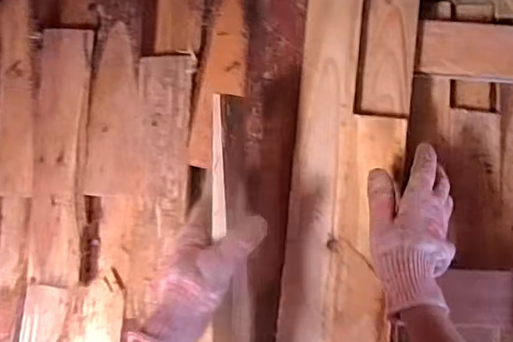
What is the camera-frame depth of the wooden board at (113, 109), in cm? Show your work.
Edges: (120, 21), (105, 197)
True size parallel to the image plane: about 21.4 cm
Size in pixels = sqrt((120 - 105)^2 + (197 - 21)^2) = 177 px
Focal length: about 500 px
Distance = focal length * true size / size in pixels = 500 * 21.4 / 177 = 60.5 cm
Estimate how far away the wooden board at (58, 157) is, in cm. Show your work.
Edges: (67, 28), (50, 287)
True size parallel to the image plane: about 31.5 cm
Size in pixels = sqrt((67 - 50)^2 + (287 - 28)^2) = 260 px
Distance = focal length * true size / size in pixels = 500 * 31.5 / 260 = 60.6 cm
